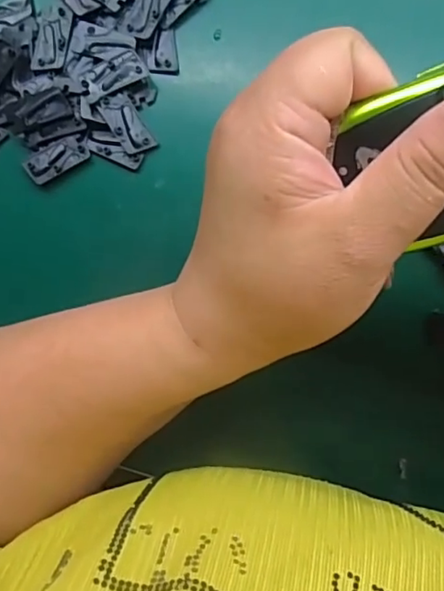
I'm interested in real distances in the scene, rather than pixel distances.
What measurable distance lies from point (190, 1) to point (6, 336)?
0.189 m

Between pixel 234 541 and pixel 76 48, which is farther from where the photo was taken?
pixel 76 48

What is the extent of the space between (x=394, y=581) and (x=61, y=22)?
0.292 metres

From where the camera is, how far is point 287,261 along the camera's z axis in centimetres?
17.4

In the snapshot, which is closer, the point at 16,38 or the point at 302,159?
the point at 302,159

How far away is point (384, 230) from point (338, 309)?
0.092 feet

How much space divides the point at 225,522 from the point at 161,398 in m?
0.048

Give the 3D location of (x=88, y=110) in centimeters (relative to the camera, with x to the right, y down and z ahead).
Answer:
(-6.9, -9.5, 28.8)

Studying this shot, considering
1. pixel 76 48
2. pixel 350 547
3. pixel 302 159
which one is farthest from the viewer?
pixel 76 48

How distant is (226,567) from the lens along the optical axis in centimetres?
18.1

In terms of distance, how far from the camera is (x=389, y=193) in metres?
0.164

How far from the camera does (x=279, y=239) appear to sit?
0.172m

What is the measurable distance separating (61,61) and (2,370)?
0.164m

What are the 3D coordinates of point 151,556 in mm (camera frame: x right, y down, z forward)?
(-23, 84, 185)

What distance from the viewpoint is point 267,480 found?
8.71 inches

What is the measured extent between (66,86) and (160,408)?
0.586 feet

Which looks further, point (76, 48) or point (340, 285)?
point (76, 48)

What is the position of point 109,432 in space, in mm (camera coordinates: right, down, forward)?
(-44, 53, 219)

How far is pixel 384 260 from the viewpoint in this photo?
171mm

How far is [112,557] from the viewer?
0.182 m

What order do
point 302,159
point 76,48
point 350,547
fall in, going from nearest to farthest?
point 302,159
point 350,547
point 76,48

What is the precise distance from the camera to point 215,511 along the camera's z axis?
7.89 inches

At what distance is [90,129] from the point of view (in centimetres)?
29.3
